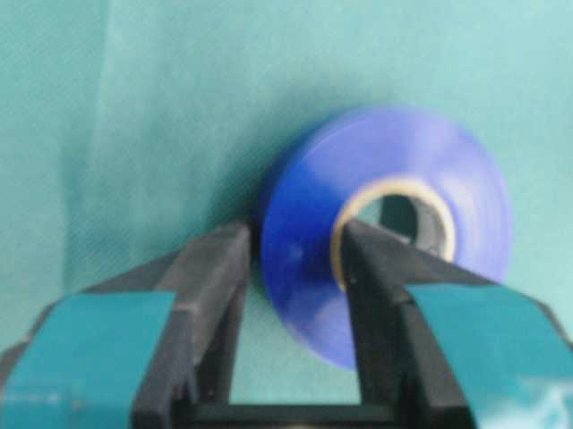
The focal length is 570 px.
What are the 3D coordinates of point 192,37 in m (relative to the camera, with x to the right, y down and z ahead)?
(-0.023, -0.047, 0.153)

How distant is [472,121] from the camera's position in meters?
0.18

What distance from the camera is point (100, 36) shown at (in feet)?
0.49

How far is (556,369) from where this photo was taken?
0.223ft

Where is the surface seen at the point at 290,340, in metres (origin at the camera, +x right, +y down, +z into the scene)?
(0.004, 0.041, 0.179)

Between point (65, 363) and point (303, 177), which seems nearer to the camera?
point (65, 363)

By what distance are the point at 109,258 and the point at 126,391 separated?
98mm

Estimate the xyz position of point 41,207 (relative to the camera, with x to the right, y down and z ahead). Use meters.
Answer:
(-0.064, -0.001, 0.154)

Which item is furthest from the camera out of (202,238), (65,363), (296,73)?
(296,73)

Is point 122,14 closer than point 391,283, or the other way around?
point 391,283

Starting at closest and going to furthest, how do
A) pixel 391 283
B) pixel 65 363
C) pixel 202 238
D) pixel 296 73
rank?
pixel 65 363 < pixel 391 283 < pixel 202 238 < pixel 296 73

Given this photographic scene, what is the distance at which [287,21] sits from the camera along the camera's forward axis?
0.519ft

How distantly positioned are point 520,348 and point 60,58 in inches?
5.04

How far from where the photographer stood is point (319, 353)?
156 millimetres

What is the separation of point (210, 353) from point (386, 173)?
65 millimetres

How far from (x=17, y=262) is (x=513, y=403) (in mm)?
133

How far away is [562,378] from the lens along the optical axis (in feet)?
0.22

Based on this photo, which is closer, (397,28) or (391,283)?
(391,283)

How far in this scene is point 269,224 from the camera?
0.474 ft

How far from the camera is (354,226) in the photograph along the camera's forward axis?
0.15 meters

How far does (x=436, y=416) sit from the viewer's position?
0.07 metres

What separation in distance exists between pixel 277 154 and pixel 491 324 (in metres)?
0.10
